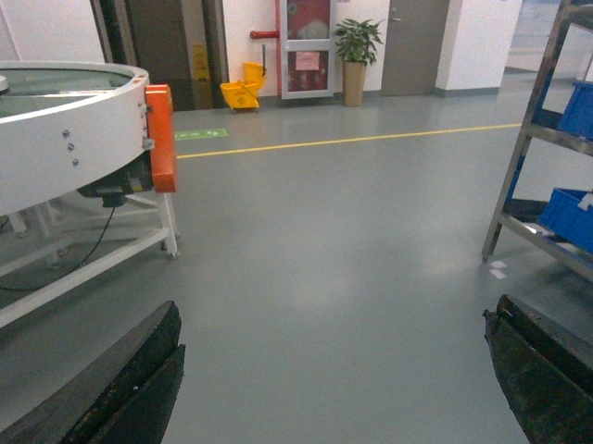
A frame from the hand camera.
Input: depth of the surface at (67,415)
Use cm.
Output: Approximately 6.2 centimetres.
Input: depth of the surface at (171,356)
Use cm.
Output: Approximately 10.9 centimetres.
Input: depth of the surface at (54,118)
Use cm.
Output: Approximately 104.2 centimetres.
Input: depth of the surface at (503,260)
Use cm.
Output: Approximately 188.6 centimetres.
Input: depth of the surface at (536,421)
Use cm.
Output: Approximately 8.8 centimetres.
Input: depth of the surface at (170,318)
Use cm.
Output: Approximately 9.3 centimetres.
